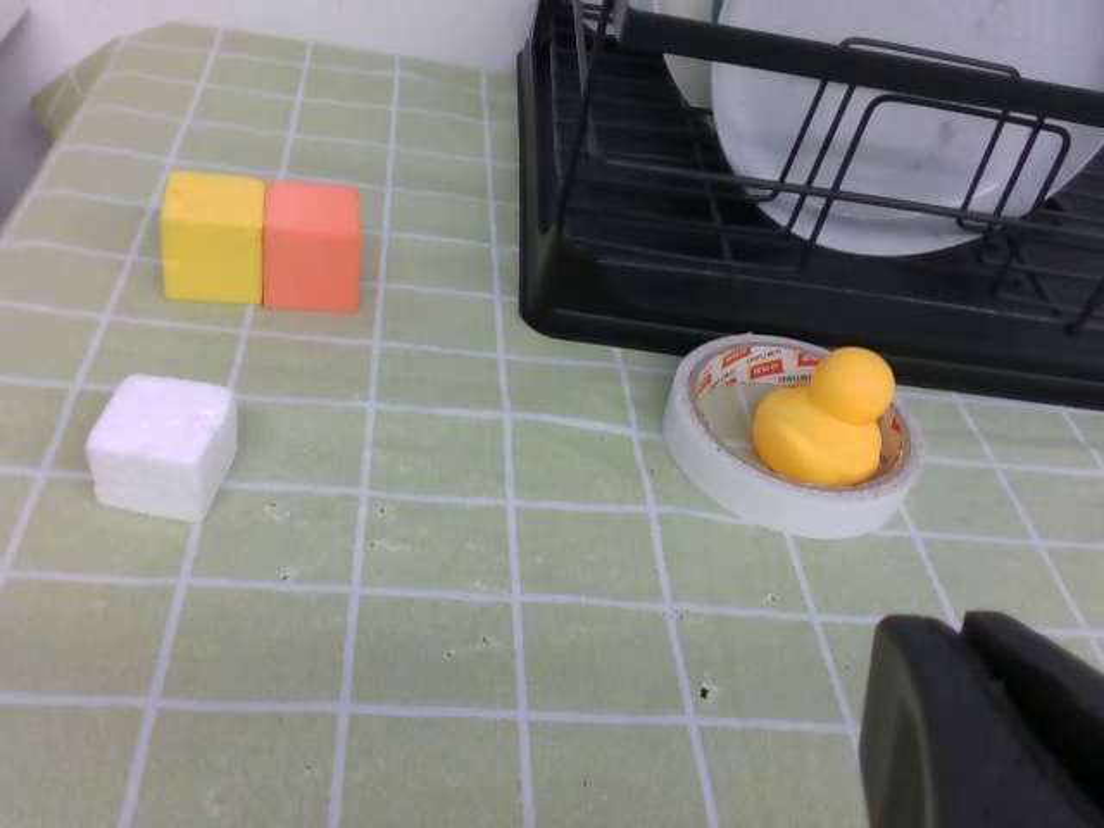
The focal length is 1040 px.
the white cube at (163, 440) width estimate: 5 centimeters
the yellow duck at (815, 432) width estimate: 4 centimeters
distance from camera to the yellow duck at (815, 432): 39 centimeters
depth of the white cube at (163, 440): 32 centimeters
